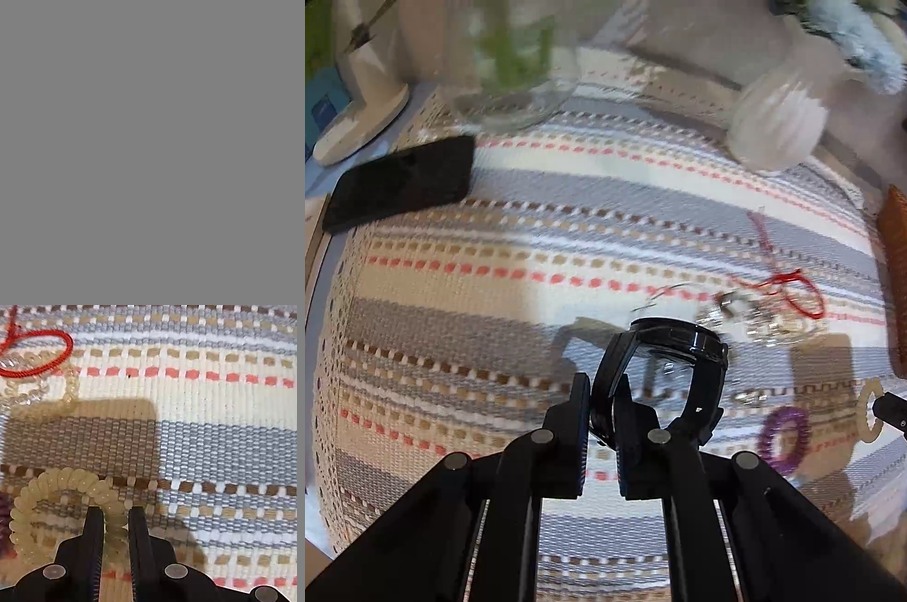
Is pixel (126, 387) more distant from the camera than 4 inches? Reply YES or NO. YES.
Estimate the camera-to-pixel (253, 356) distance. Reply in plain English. Estimated at 6.8 inches.
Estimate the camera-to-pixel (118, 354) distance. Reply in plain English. I'd estimate 7.0 inches.
